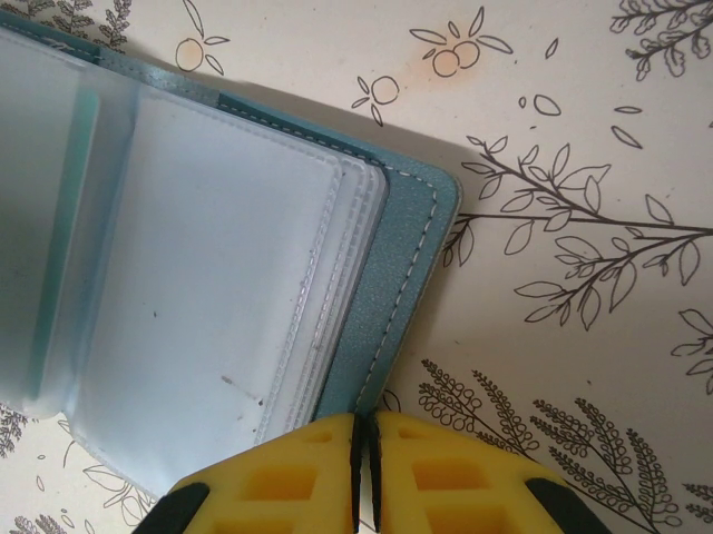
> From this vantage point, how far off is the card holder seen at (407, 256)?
82mm.
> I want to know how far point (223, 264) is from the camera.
93mm.
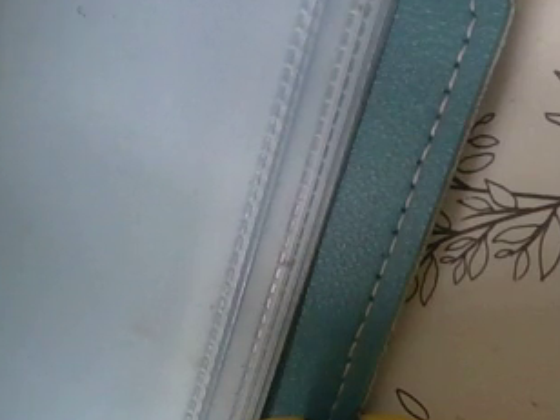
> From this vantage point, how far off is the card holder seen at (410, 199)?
83mm.
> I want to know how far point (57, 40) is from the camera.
94mm.
